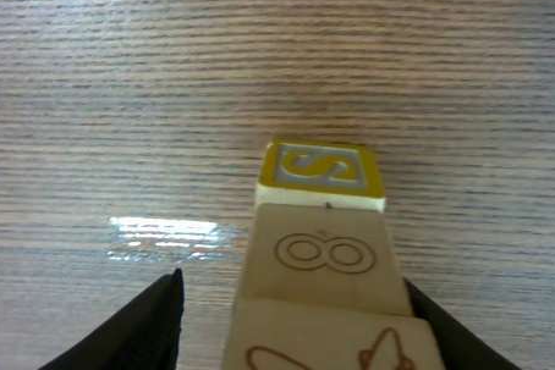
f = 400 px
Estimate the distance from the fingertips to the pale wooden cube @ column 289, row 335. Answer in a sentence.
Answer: From the end effector fingertips to the pale wooden cube @ column 289, row 335 it is 3.6 cm.
